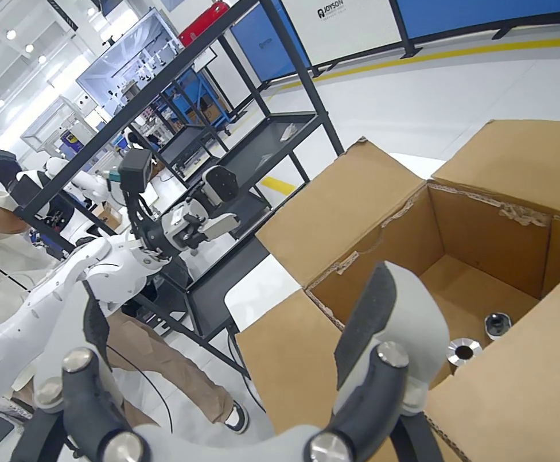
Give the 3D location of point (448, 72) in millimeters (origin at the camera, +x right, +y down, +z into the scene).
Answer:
(1084, -1014, 1951)

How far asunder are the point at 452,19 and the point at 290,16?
67.25 inches

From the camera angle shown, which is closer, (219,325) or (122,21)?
(219,325)

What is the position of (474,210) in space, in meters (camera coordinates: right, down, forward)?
(0.249, -0.023, 0.389)

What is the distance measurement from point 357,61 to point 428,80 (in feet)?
4.12

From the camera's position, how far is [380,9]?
235.6 centimetres

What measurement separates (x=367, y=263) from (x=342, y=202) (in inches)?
3.87

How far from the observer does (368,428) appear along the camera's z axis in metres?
0.06

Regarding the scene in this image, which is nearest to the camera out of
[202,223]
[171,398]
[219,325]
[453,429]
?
[453,429]

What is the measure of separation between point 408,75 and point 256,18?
2137 mm

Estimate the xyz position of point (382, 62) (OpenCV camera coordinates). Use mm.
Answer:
(909, -1487, 2672)

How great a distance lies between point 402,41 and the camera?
7.819ft

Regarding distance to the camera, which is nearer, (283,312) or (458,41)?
(283,312)

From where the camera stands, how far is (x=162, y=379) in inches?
50.69

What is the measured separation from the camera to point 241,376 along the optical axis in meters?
1.11

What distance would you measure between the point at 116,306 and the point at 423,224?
488 mm

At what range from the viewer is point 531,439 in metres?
0.20

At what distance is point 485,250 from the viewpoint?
424mm

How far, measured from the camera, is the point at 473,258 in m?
0.46

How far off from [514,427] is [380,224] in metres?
0.26

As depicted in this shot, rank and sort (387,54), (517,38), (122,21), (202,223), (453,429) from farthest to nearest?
(122,21), (387,54), (517,38), (202,223), (453,429)

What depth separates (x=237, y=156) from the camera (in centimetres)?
102.7

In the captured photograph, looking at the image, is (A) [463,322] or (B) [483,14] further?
(B) [483,14]
